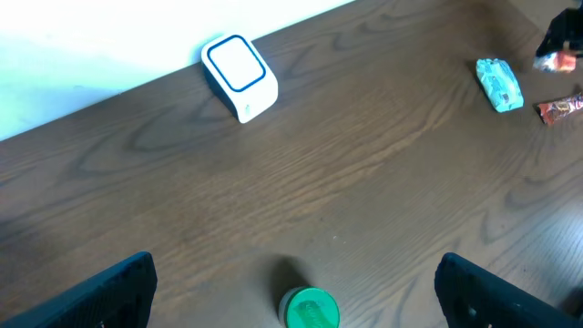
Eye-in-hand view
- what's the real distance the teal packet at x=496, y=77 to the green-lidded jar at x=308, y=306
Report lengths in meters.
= 0.613
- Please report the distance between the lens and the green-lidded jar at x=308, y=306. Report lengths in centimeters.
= 35.7
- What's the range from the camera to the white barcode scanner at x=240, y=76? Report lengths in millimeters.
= 480
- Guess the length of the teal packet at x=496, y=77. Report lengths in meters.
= 0.122
